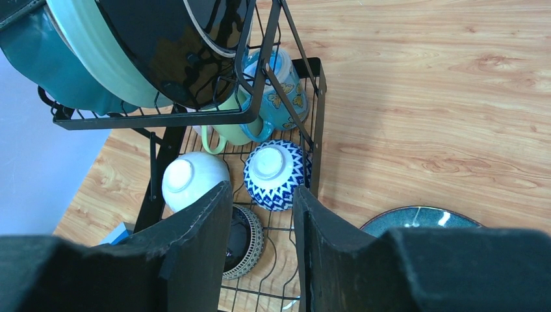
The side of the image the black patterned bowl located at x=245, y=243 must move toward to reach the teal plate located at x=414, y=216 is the right.
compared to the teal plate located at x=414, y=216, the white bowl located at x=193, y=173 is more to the left in this shot.
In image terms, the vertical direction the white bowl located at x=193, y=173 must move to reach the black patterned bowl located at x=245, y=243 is down.
